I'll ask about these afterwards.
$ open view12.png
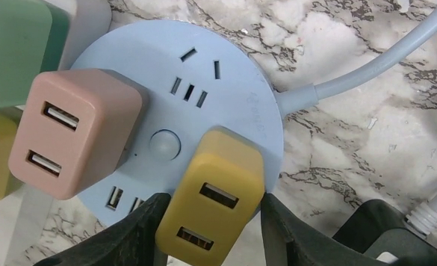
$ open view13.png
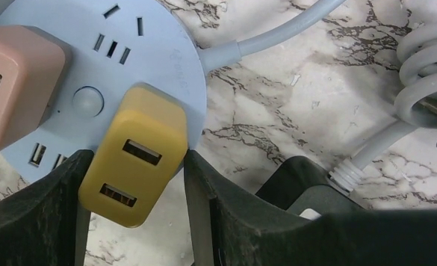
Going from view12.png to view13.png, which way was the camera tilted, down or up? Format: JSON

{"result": "down"}

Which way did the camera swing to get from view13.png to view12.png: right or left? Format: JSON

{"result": "left"}

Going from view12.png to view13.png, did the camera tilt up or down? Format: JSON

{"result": "down"}

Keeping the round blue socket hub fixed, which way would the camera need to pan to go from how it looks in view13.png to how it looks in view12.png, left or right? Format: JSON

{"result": "left"}

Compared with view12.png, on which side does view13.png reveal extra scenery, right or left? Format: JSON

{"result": "right"}

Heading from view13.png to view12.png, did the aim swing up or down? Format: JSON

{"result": "up"}

